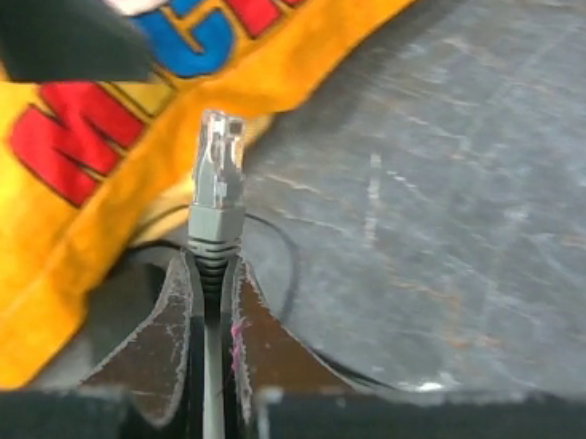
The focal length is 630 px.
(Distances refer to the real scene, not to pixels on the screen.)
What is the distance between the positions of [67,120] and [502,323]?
0.284 meters

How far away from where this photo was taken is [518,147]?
0.389 m

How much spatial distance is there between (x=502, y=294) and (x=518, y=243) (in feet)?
0.102

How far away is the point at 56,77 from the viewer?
7.63 inches

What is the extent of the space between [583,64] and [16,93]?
0.353 metres

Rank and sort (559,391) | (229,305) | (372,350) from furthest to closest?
(372,350) > (559,391) > (229,305)

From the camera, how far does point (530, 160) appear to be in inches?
15.06

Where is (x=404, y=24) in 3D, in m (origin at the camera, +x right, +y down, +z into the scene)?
(0.081, -0.142, 0.459)

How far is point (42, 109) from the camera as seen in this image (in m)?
0.380

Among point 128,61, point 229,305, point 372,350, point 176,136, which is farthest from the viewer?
point 176,136

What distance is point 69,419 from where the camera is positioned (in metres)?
0.033

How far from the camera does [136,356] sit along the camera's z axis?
0.289 ft

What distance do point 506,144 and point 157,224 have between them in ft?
0.810

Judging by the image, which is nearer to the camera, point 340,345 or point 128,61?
point 128,61

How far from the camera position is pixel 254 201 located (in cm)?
45.0

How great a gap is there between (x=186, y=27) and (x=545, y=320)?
26.5cm

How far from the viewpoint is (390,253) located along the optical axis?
0.394 meters

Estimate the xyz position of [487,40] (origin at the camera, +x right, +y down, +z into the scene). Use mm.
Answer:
(130, -120, 427)

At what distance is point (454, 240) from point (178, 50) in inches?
8.10

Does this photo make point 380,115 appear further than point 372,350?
Yes

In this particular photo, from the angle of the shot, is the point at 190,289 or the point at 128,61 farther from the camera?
the point at 128,61

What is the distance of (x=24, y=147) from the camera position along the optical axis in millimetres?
384

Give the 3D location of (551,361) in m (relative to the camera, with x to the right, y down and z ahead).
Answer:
(0.131, 0.072, 0.336)
